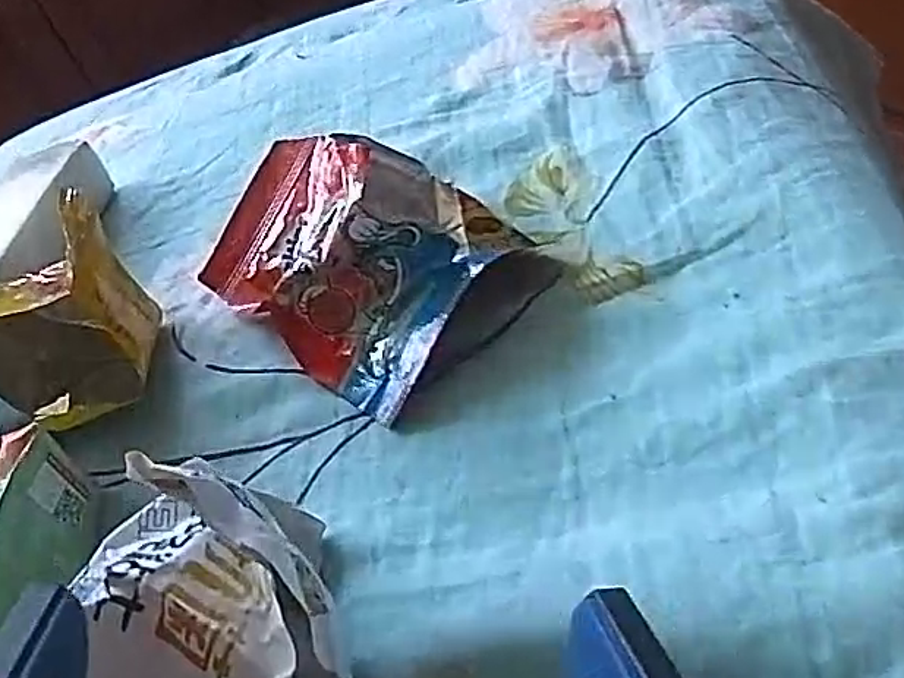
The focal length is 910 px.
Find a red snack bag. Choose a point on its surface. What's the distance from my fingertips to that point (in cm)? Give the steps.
Where the fingertips would meet: at (327, 612), depth: about 12.9 cm
Red snack bag: at (362, 254), depth: about 21.0 cm
Ahead = object depth - fingertip depth = 21.0 - 12.9 = 8.1 cm
Right of the fingertips: about 0.9 cm
Down from the fingertips: about -6.2 cm
Straight-line distance = sqrt(ahead^2 + right^2 + down^2) = sqrt(8.1^2 + 0.9^2 + (-6.2)^2) = 10.2 cm
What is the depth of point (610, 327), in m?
0.186
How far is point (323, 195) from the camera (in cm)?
21.9
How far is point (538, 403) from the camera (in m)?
0.183
